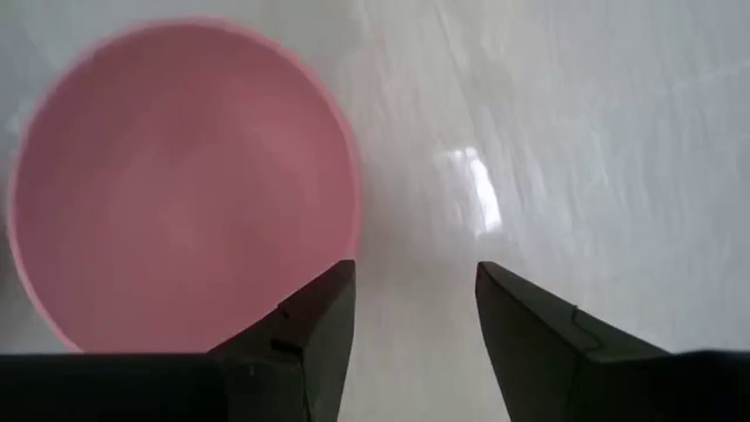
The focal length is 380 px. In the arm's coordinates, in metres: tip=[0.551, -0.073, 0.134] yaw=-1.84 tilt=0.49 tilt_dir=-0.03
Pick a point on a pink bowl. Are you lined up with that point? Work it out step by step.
Pink bowl: at (183, 212)
Where the gripper would land: (422, 266)
Offset right in the picture ≈ -0.141 m
Offset up in the picture ≈ 0.032 m
Picture right, in the arm's axes = (cos(yaw), sin(yaw)) = (cos(-1.84), sin(-1.84)) = (-0.266, -0.964)
Picture up, in the arm's axes = (-sin(yaw), cos(yaw)) = (0.964, -0.266)
Move = offset right × picture right + offset up × picture up = -0.141 × (-0.266, -0.964) + 0.032 × (0.964, -0.266) = (0.068, 0.127) m
Goal = tip + move = (0.551, -0.073) + (0.068, 0.127) = (0.619, 0.054) m
Distance to move = √(0.068² + 0.127²) = 0.144 m
Lined up (within 0.02 m)? 0.144 ≥ 0.02, so no
